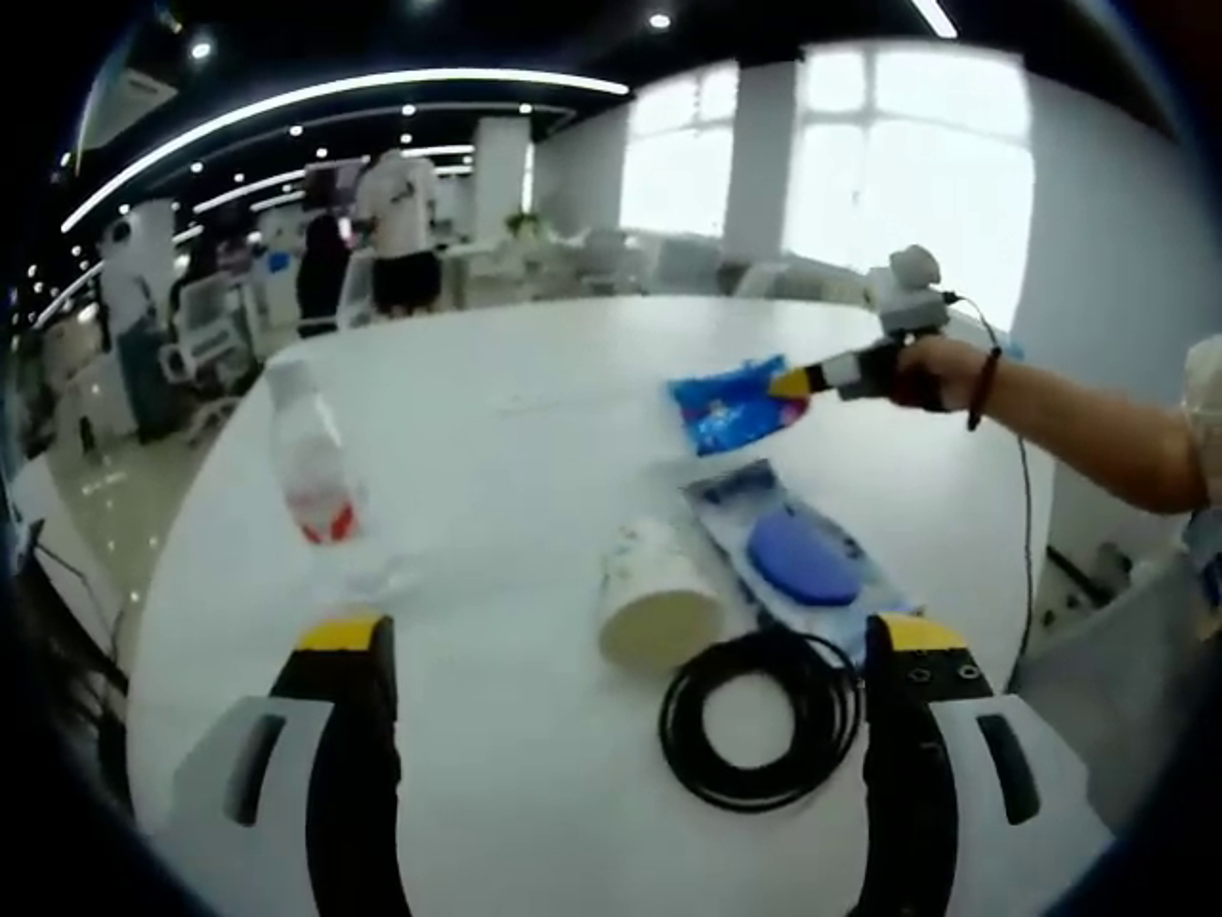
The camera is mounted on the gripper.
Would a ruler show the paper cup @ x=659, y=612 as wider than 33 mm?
yes
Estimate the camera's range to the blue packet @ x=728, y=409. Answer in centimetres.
Close to 35.0 cm.
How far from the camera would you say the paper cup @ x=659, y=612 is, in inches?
Close to 7.9 in.
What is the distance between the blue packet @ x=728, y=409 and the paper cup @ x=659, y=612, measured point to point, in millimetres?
I'd say 205 mm.
